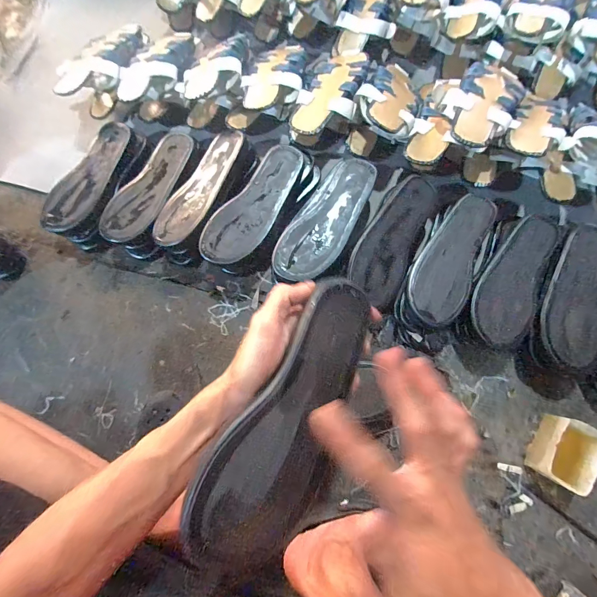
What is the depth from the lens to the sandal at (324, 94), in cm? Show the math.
Edges: (345, 54), (310, 147)
Actual span across the view: about 19.1 cm
Span in pixels = sqrt((345 - 310)^2 + (147 - 54)^2) = 99 px
Focal length: about 320 px
Distance from the camera = focal length * actual span / span in pixels = 320 * 19.1 / 99 = 61.7 cm
